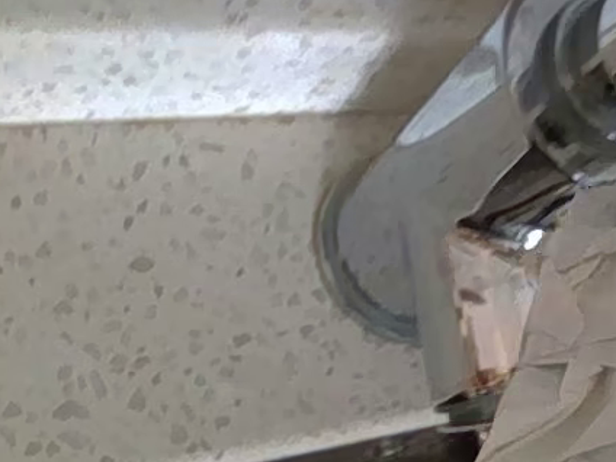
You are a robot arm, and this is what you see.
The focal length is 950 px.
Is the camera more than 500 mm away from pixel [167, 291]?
No
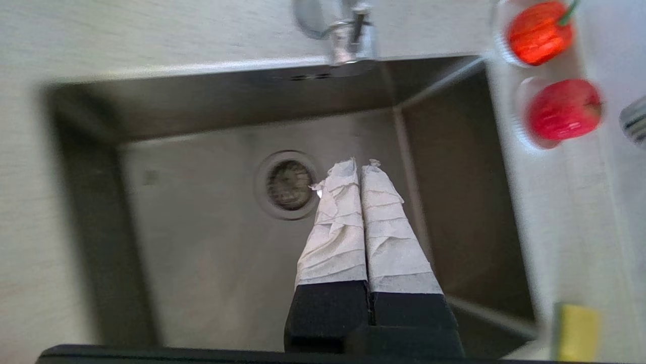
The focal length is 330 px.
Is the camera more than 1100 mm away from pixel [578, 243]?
No
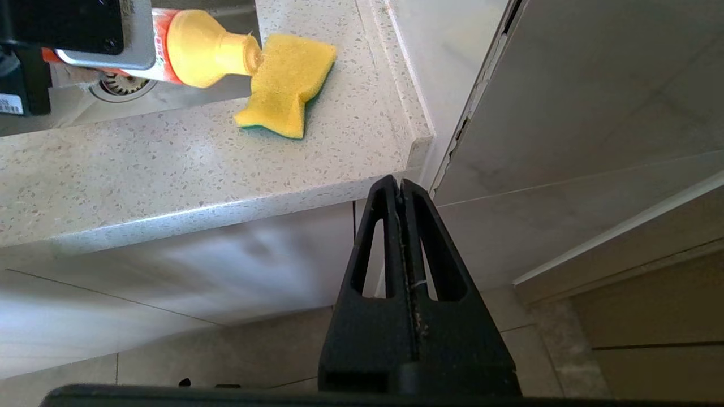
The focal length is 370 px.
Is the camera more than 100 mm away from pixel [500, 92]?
Yes
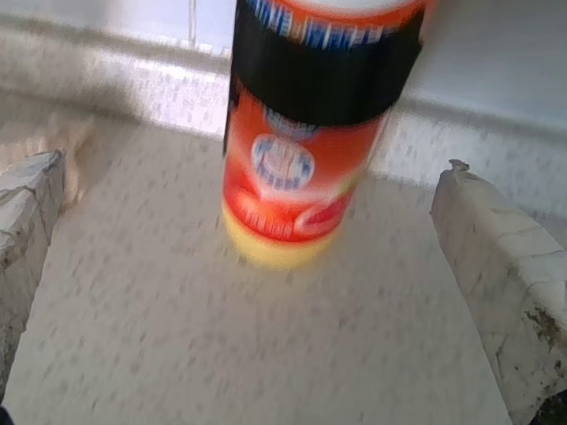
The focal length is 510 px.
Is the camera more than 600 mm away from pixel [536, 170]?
No
